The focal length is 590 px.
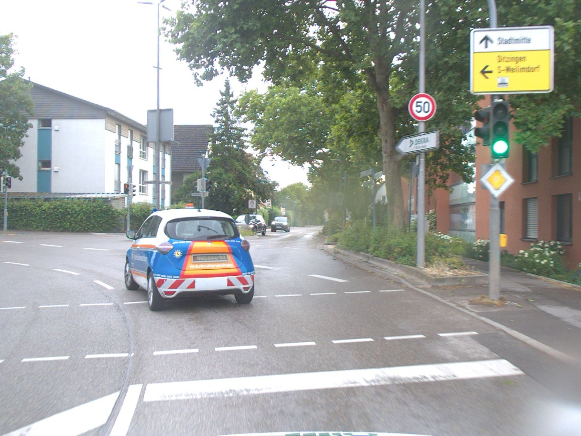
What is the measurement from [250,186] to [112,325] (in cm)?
5841

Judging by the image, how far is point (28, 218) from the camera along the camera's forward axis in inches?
1425

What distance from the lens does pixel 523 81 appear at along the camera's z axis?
929 centimetres

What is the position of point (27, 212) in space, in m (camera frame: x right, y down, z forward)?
(-16.11, -0.34, 36.21)

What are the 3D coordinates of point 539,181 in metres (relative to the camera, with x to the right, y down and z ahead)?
(9.28, -1.29, 21.69)

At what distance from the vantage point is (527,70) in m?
9.29

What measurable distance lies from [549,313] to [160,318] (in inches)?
220

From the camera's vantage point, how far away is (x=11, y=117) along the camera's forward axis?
38676mm

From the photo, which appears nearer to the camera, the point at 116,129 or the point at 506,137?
the point at 506,137

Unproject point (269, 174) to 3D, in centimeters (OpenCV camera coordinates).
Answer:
(-241, -474, 6747)

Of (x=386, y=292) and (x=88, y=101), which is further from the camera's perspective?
(x=88, y=101)

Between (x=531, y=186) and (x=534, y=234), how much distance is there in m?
1.78

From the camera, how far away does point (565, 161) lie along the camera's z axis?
64.2 ft

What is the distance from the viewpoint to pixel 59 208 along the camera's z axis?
120 ft

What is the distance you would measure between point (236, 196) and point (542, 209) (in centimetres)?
4411

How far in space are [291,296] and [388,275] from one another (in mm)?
3551

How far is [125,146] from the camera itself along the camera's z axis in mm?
46500

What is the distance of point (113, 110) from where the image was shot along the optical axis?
4219 centimetres

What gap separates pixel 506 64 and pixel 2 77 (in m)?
37.1

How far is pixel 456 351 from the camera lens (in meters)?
6.35

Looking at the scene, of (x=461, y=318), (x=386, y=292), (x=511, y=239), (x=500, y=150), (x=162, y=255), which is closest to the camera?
(x=461, y=318)

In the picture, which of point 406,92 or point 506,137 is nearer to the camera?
point 406,92

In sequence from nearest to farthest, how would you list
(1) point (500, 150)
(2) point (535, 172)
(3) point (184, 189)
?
(2) point (535, 172), (1) point (500, 150), (3) point (184, 189)
